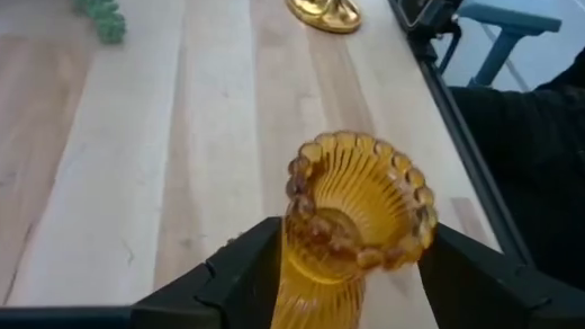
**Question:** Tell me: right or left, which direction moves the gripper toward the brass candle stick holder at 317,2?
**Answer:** Left.

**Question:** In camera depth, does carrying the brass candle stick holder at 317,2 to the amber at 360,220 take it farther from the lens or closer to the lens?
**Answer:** Closer.

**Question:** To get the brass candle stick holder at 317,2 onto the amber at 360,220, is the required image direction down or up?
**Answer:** Down.

